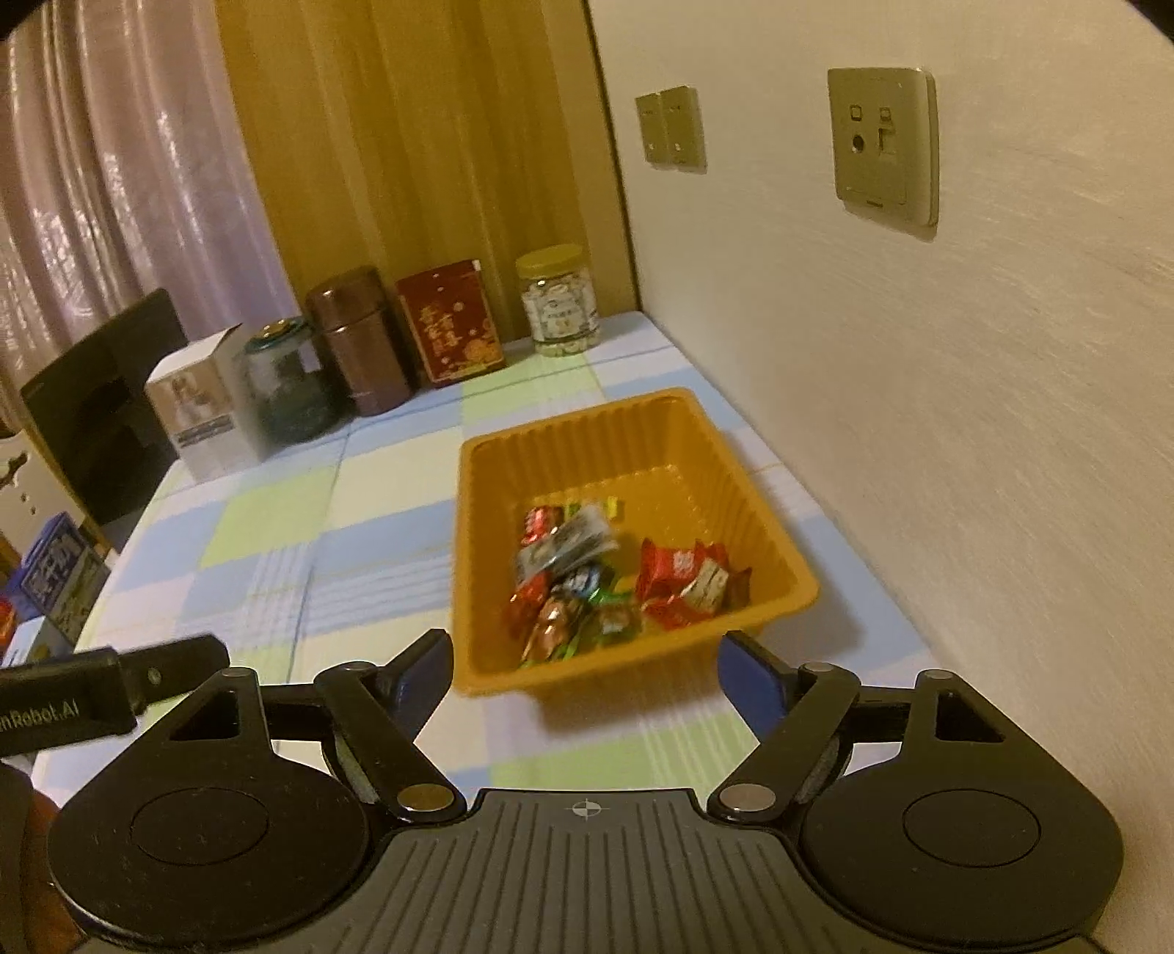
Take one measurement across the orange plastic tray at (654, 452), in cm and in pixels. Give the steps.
Actual span ≈ 21.4 cm
Edges: (454, 577), (761, 497)
Span in pixels = √((761 − 454)² + (577 − 497)²) = 317 px
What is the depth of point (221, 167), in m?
1.111
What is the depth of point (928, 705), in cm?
7.2
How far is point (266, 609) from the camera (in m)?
0.470
